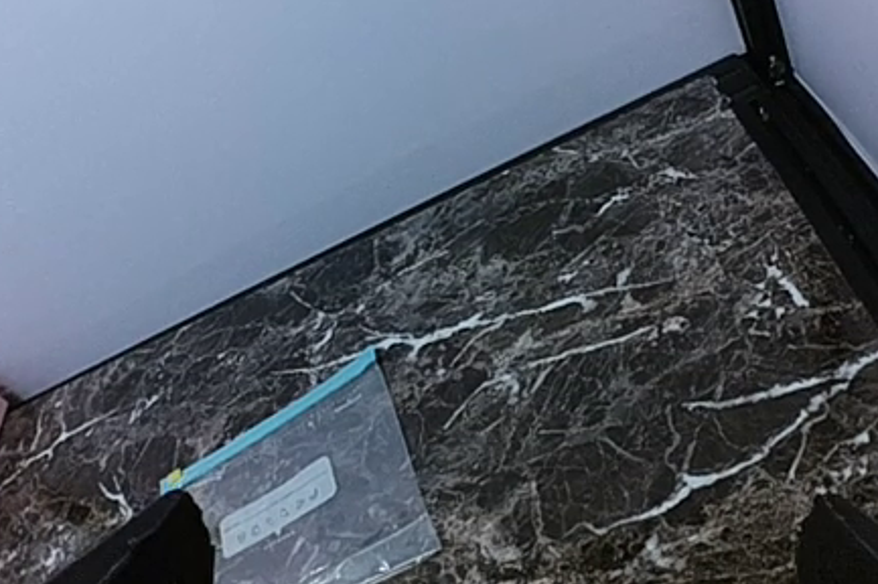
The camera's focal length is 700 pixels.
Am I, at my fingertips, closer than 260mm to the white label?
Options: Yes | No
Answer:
No
